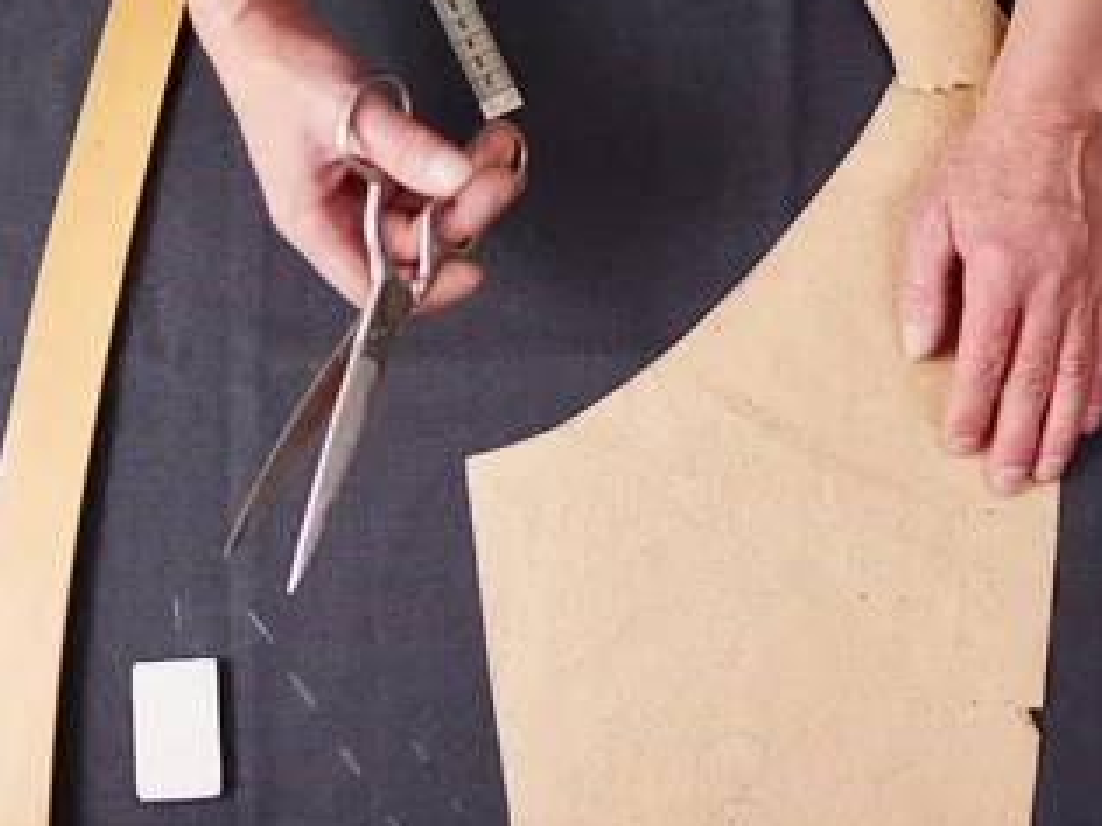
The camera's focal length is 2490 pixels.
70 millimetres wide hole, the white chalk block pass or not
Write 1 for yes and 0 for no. 1
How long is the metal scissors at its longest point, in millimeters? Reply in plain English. I'd guess 221 millimetres.
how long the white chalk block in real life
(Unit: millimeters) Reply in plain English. 63 millimetres end to end.
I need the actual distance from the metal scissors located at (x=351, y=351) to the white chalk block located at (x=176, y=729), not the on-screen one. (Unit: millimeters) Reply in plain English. Just about 219 millimetres.
